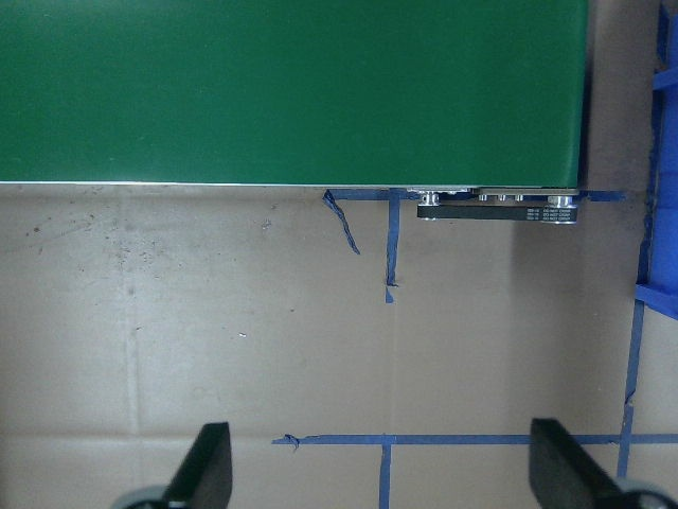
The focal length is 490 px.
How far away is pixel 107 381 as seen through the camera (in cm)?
47.5

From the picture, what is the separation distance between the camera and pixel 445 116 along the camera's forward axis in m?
0.38

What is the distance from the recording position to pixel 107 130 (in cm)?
37.3

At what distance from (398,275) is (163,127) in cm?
23.9

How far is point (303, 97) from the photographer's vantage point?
0.37 meters

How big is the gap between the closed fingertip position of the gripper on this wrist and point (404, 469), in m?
0.37

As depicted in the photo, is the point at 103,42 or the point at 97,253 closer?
the point at 103,42

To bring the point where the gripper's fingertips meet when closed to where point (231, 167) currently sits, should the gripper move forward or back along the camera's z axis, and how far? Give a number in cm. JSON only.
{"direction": "forward", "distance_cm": 21.8}

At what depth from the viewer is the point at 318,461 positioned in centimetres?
48.8

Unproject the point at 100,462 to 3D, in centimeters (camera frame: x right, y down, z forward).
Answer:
(-23.9, 20.6, 48.6)

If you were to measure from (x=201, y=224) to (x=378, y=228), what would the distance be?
163 mm

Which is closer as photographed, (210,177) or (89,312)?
(210,177)

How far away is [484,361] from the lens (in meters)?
0.48

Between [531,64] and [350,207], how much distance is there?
0.19 m

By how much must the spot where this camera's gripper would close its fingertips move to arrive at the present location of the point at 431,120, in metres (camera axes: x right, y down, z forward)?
(0.057, -0.160, 0.217)

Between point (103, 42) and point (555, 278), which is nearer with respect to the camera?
point (103, 42)

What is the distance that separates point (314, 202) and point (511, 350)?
236 mm

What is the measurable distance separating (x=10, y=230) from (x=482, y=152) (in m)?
0.42

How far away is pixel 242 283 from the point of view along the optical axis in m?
0.46

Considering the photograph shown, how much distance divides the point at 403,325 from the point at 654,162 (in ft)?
0.90

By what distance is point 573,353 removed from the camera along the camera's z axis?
1.563 ft

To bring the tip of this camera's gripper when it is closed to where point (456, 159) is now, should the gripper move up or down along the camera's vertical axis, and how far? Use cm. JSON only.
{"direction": "up", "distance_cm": 13.1}

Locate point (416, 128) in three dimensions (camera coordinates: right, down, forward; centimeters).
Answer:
(5.8, -9.6, 37.7)

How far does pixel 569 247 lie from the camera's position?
462mm

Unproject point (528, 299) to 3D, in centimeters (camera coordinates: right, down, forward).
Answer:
(17.7, 4.3, 46.8)
